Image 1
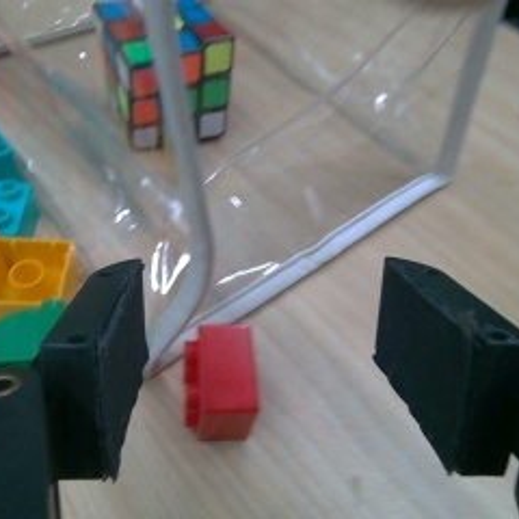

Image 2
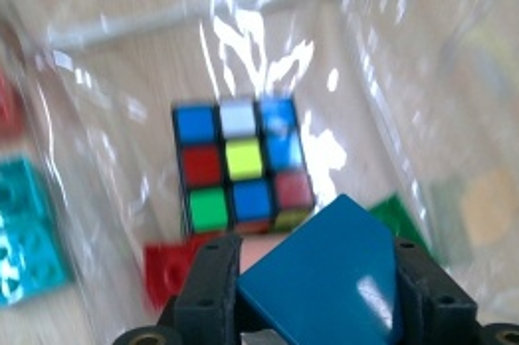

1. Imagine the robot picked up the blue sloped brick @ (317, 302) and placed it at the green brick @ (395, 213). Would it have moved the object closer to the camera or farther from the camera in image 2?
farther
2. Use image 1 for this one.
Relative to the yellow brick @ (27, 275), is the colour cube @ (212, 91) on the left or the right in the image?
right
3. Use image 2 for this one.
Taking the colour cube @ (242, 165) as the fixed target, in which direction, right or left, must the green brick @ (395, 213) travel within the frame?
left
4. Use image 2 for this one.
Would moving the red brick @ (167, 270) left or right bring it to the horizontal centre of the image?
right
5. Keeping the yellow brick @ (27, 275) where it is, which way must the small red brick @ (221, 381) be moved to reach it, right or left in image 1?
left
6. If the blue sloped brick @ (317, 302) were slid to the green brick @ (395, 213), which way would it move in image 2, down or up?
up
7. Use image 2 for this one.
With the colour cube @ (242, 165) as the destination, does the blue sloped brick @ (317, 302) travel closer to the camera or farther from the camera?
farther
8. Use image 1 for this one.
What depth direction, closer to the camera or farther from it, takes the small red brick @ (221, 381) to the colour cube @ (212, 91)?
farther
